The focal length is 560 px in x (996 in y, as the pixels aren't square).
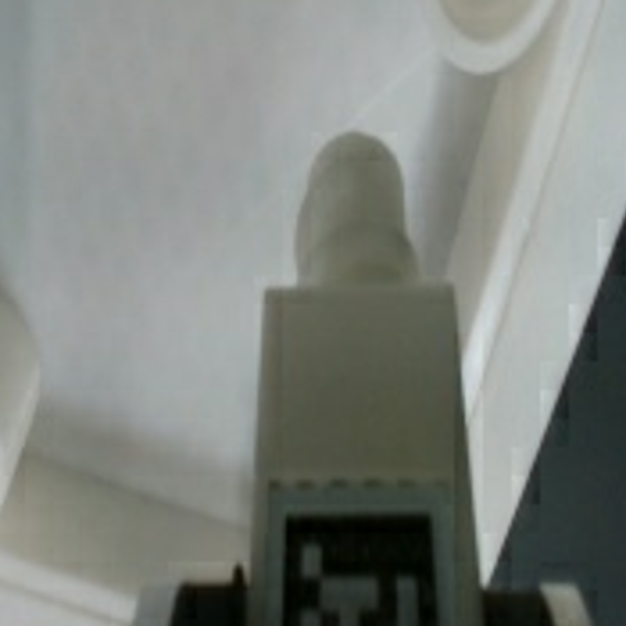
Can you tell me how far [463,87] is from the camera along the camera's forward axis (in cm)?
15.4

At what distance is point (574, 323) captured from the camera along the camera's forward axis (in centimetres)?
14.5

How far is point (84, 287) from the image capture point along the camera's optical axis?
172 millimetres

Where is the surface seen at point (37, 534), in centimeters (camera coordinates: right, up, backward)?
(-8.6, -3.9, -17.6)

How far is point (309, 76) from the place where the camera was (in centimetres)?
15.4

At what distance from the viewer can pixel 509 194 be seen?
0.449 ft

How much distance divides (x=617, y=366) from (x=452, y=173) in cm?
7.1

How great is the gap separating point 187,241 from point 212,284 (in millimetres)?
11

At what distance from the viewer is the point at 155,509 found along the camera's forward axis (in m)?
0.19

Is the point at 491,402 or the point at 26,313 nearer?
the point at 491,402

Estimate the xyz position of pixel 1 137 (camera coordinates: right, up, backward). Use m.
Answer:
(-0.086, 0.027, -0.157)

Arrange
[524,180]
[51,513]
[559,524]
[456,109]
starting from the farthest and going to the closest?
1. [559,524]
2. [51,513]
3. [456,109]
4. [524,180]

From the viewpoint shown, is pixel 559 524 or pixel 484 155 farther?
pixel 559 524

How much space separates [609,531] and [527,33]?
0.13m

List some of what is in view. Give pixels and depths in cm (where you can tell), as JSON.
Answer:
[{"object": "panel", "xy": [162, 148], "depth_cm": 15.9}, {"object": "leg", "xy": [363, 416]}]

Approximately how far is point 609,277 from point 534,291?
4.7cm

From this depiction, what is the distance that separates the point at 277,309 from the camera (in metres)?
0.08

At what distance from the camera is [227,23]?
0.489ft
